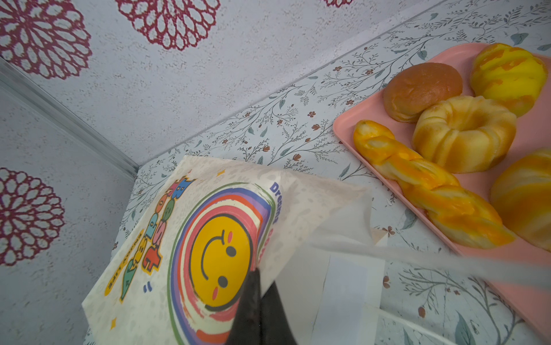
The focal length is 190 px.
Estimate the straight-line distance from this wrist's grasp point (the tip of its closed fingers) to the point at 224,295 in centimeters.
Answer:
1.7

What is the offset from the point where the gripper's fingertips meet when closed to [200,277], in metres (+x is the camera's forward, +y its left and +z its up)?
(0.014, 0.032, -0.004)

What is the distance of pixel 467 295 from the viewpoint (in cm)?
18.0

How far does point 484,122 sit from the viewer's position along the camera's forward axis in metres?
0.22

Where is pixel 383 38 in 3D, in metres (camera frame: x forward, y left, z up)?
(0.449, -0.290, 0.286)

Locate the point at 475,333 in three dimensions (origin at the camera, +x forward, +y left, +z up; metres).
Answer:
(0.166, -0.185, -0.130)

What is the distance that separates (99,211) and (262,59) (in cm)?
55.3

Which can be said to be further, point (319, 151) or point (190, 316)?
point (319, 151)

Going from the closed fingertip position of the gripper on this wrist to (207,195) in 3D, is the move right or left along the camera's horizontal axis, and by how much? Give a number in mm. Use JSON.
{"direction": "left", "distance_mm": 40}

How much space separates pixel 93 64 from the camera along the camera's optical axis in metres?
0.43

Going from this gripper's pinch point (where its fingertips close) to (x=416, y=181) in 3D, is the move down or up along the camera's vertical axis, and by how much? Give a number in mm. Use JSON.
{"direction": "up", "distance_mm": 40}

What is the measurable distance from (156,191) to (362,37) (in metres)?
0.63

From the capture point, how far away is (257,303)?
0.239ft

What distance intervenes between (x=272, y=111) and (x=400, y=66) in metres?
0.27

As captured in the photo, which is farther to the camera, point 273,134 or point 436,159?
point 273,134

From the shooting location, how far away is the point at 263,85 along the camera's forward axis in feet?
1.75

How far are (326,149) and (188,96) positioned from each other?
38.6 cm

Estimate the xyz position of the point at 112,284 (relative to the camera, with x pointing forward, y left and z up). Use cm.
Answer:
(17.5, 13.1, -9.6)

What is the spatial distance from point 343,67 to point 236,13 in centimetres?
26.6

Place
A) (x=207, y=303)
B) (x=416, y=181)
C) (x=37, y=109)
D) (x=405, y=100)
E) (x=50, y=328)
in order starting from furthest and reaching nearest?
1. (x=37, y=109)
2. (x=50, y=328)
3. (x=405, y=100)
4. (x=416, y=181)
5. (x=207, y=303)

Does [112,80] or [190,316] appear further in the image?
[112,80]

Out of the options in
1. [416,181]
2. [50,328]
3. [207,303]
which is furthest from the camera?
[50,328]

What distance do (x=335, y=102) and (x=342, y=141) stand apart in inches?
4.44

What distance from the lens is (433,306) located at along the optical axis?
0.18 metres

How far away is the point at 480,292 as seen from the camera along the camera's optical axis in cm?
17.8

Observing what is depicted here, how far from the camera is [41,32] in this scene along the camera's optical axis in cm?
38.4

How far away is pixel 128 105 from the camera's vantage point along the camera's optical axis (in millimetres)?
507
